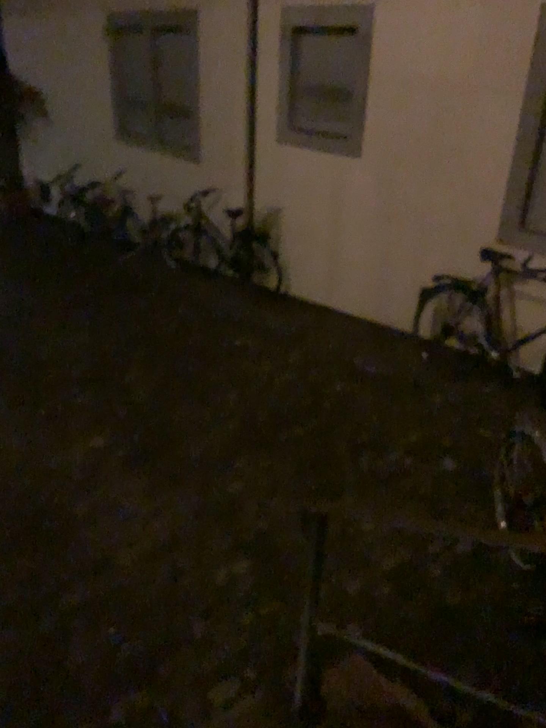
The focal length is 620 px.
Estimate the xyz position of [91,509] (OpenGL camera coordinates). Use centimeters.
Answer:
(-96, -81, -327)

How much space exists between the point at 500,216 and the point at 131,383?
9.70 ft

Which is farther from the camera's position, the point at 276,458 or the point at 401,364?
the point at 401,364

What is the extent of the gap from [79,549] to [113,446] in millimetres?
941

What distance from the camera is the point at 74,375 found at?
471 cm

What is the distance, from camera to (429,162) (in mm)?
4715

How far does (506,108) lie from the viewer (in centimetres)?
418

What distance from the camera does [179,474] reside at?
3559mm

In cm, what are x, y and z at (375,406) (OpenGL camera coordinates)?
(72, -35, -431)

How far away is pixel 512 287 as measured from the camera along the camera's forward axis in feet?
14.8

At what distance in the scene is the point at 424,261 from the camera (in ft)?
16.4

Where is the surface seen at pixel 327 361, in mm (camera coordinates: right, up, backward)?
(443, -41, -4945)

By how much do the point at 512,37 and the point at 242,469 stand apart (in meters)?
3.28

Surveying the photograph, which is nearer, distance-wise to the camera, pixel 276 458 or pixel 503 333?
pixel 276 458

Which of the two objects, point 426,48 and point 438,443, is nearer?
point 438,443

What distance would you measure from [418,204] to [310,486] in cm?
259

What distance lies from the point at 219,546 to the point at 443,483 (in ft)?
4.25

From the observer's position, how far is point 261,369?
4.81 meters

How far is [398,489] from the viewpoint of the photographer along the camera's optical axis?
3.38m

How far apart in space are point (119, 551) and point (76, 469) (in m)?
0.82

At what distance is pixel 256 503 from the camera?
3316mm
